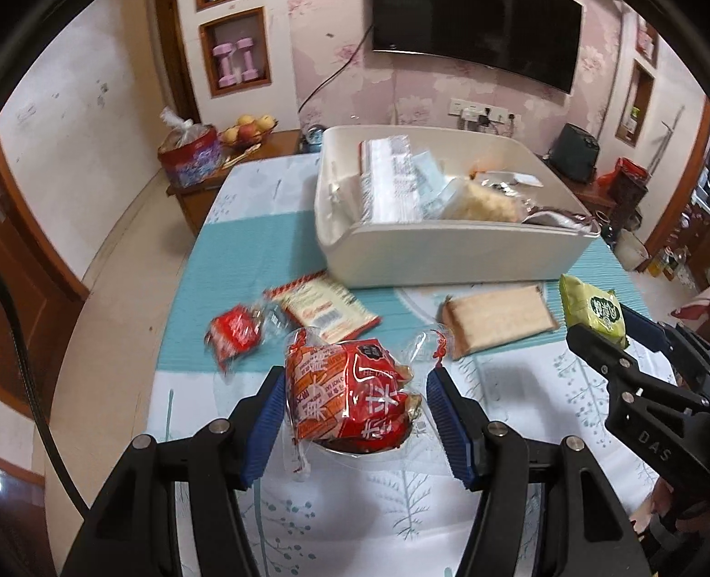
In camera coordinates, point [255, 509] has a depth of 155 millimetres.
The depth at point [479, 338] is 230 millimetres.
Of the two, point [452, 488] and point [534, 320], the farther is point [534, 320].
Point [444, 380] sits 95 millimetres from the camera.
The camera is separated from point [197, 172] by 795 millimetres.
Relative to the camera, point [528, 194] sits at a depth of 303 millimetres.
